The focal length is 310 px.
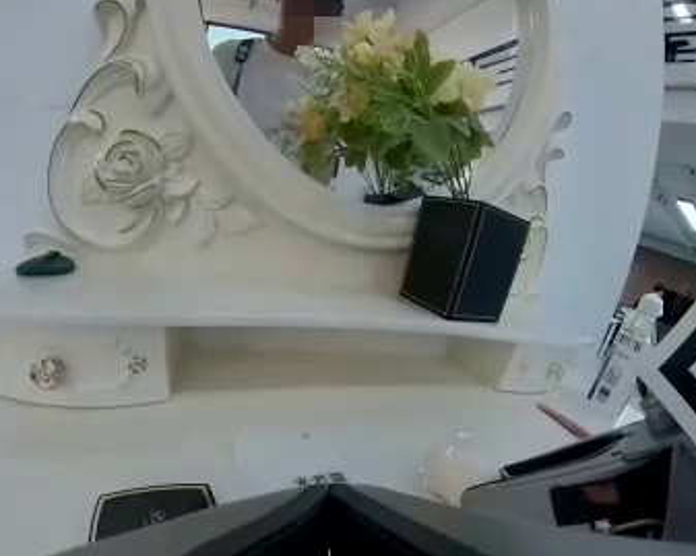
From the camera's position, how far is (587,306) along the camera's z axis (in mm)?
648

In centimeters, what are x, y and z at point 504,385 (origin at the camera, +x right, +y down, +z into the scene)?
(20.9, 13.4, 37.4)

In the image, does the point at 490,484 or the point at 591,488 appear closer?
the point at 591,488

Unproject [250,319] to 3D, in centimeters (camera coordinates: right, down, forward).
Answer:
(-7.0, 2.9, 21.6)

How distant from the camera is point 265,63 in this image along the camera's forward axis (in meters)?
0.344

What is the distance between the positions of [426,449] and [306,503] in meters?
0.191

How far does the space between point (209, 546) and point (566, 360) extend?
0.492m

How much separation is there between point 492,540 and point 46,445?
259 mm

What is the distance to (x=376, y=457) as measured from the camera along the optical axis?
212mm

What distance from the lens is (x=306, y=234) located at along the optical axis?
0.340 metres

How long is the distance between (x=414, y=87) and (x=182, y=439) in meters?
0.323

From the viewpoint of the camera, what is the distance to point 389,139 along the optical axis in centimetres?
28.9

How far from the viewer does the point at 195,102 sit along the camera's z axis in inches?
10.12

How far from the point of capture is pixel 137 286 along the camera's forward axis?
231 millimetres

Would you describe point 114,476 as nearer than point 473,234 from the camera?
Yes

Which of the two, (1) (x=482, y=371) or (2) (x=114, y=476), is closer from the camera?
(2) (x=114, y=476)

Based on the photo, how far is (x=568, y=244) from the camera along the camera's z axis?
53.6 centimetres

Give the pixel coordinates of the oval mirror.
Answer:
[364, 3]
